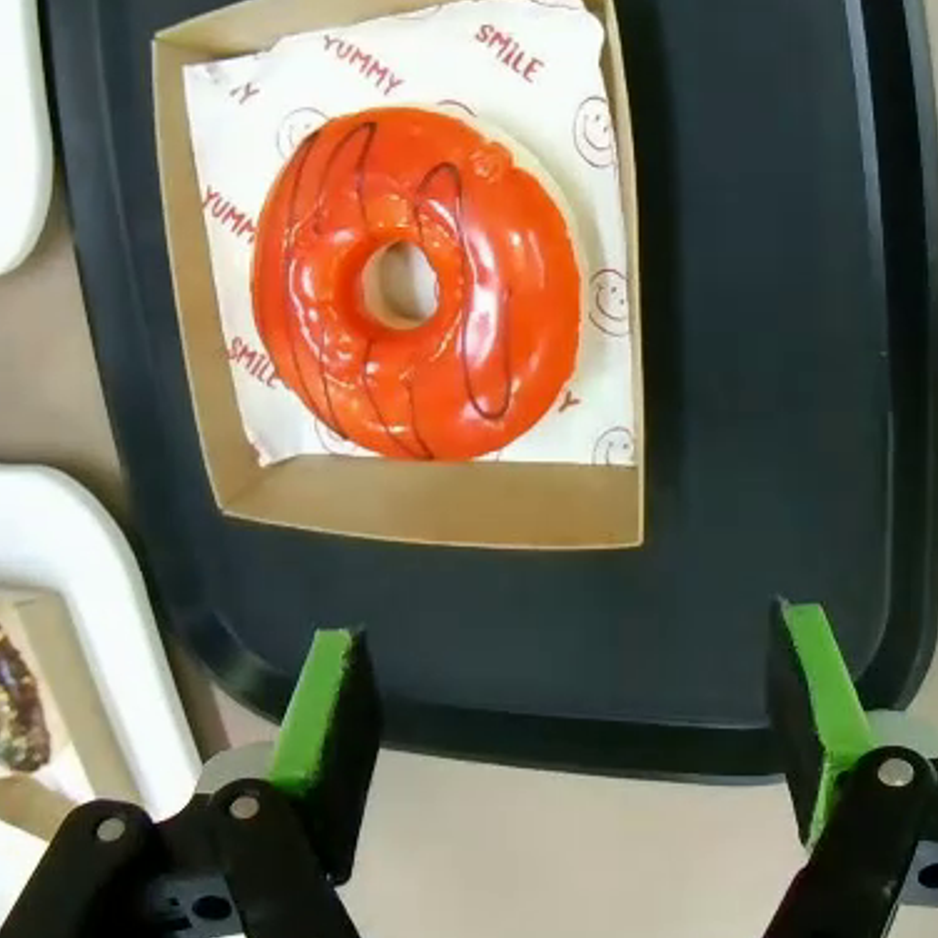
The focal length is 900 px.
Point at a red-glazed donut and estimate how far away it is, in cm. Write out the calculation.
Pixel: (452, 385)
Edge pixels: (417, 111), (417, 457)
Size in the image = 457 − 111 = 346 px
True size ≈ 9.0 cm
Distance = focal length × true size ÷ size in the image = 900 × 9.0 ÷ 346 = 23.4 cm
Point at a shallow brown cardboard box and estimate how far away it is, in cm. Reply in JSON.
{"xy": [557, 507], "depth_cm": 24.4}
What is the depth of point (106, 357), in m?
0.296
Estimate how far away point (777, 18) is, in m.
0.207
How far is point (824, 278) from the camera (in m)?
0.223
